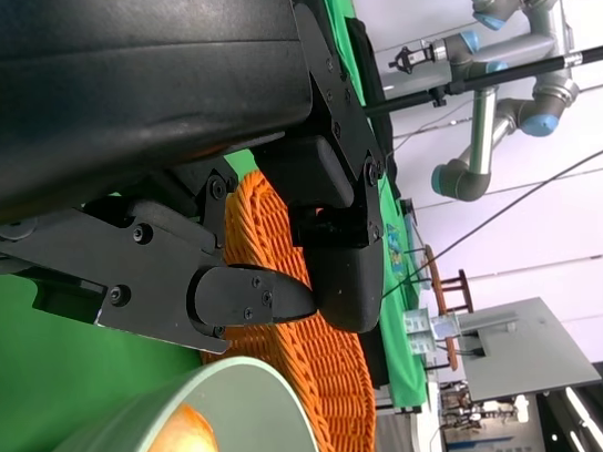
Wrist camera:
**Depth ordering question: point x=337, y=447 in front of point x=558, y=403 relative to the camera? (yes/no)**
yes

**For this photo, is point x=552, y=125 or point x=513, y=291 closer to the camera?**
point x=552, y=125

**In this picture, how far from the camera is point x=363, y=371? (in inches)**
18.5 inches

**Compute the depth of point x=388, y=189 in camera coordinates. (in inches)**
46.7 inches

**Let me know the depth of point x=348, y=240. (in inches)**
5.9 inches

